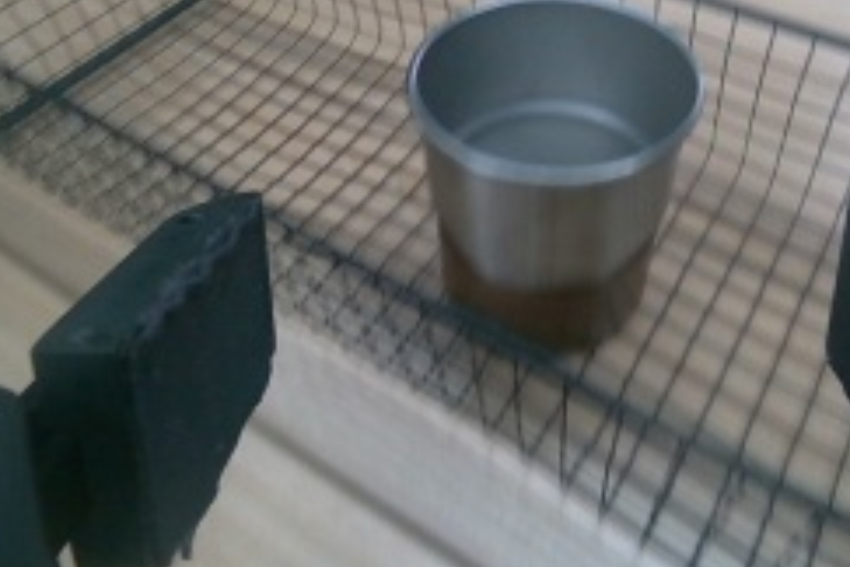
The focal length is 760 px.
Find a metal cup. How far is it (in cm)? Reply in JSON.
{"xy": [554, 85], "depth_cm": 24.7}
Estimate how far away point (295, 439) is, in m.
0.226
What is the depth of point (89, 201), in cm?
29.9
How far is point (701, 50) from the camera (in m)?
0.346
